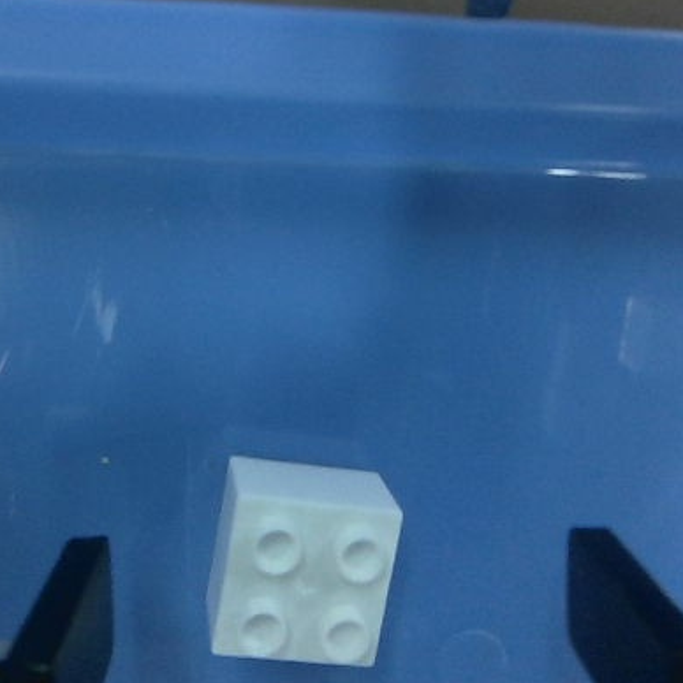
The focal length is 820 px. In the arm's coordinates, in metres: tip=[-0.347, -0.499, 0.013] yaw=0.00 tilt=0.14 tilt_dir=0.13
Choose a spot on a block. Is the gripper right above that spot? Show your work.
Block: pixel (307, 543)
Going straight down, the gripper lands at: (333, 558)
Error right in the picture ≈ -0.006 m
Error up in the picture ≈ 0.005 m
Picture right, in the arm's axes = (cos(yaw), sin(yaw)) = (cos(0.00), sin(0.00)) = (1.000, 0.000)
Picture up, in the arm's axes = (-sin(yaw), cos(yaw)) = (0.000, 1.000)
Move = error right × picture right + error up × picture up = -0.006 × (1.000, 0.000) + 0.005 × (0.000, 1.000) = (-0.006, 0.005) m
Target = tip + move = (-0.347, -0.499) + (-0.006, 0.005) = (-0.353, -0.494) m
Distance to move = √((-0.006)² + 0.005²) = 0.008 m
Lined up (within 0.02 m)? 0.008 < 0.02, so yes
